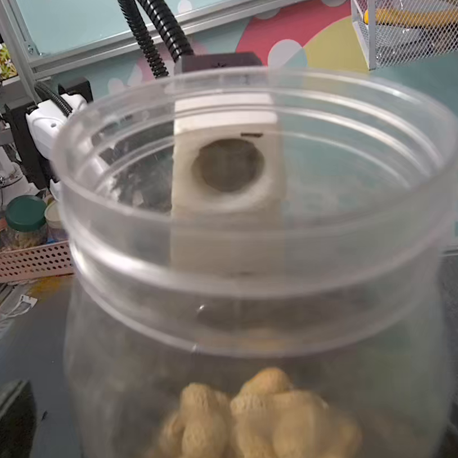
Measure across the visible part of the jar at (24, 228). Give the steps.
True span ≈ 10.9 cm
Edge pixels: (24, 195), (24, 248)
Apparent span = 248 - 195 = 53 px
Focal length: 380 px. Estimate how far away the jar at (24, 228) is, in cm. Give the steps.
Depth = focal length · true span / apparent span = 380 · 10.9 / 53 = 78.2 cm
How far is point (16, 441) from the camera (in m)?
0.090
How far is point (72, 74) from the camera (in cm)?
67.0
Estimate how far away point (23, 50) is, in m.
0.649
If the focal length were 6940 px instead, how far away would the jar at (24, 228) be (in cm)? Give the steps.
Depth = focal length · true span / apparent span = 6940 · 10.9 / 53 = 1427.3 cm
